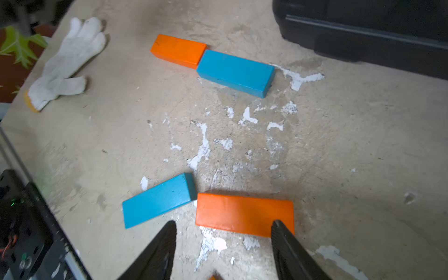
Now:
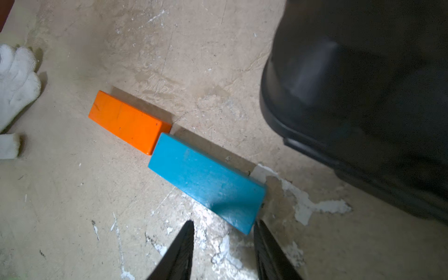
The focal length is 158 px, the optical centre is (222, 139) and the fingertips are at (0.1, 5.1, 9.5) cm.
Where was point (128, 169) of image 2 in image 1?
[177, 83]
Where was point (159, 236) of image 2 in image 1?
[200, 118]
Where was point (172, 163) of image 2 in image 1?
[213, 64]
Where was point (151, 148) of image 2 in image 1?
[198, 59]
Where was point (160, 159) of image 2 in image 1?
[206, 64]
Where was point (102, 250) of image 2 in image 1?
[155, 137]
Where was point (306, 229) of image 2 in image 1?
[298, 92]
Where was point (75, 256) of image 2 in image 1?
[133, 146]
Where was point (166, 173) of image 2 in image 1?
[210, 72]
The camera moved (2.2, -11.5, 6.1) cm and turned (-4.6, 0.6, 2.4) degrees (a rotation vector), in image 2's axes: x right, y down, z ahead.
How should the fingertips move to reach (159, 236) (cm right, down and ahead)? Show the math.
Same point in image 1: (200, 118)
Lens distortion: small
Without the rotation = (200, 118) rotated by (4.6, -0.6, -2.4) degrees = (197, 106)
Shift in y = 106 - 236 = -130 px
Pixels from centre = 106 - 139 = -33 px
Depth = (focal length × move down - pixels from centre × move ahead) / shift = (158 × (-11.5) - (-33) × 6.1) / (-130) = (-1817 - (-201.3)) / (-130) = -1615.7 / (-130) = 12.4 cm
Right of the camera ≈ -5.0 cm
Down from the camera ≈ 7.1 cm
From the fingertips = (right, down, depth) - fingertips = (-5.0, 7.1, 12.4) - (0.1, 5.1, 9.5) = (-5.1, 2.0, 2.9) cm
Is that point where the fingertips would close? no
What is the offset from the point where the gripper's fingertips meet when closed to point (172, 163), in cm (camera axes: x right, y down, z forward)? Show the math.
Same point in image 1: (213, 64)
Lens distortion: small
Without the rotation = (213, 64) rotated by (4.6, -0.6, -2.4) degrees = (207, 48)
Shift in y = 48 - 163 = -115 px
Pixels from centre = 48 - 139 = -91 px
Depth = (focal length × move down - pixels from centre × move ahead) / shift = (158 × (-11.5) - (-91) × 6.1) / (-115) = (-1817 - (-555.1)) / (-115) = -1261.9 / (-115) = 11.0 cm
Right of the camera = (x - centre x) × depth / focal length = (172 - 222) × 11.0 / 158 = -3.5 cm
Down from the camera = (y - centre y) × depth / focal length = (163 - 139) × 11.0 / 158 = 1.7 cm
From the fingertips = (right, down, depth) - fingertips = (-3.5, 1.7, 11.0) - (0.1, 5.1, 9.5) = (-3.6, -3.4, 1.5) cm
Is that point where the fingertips would close? no
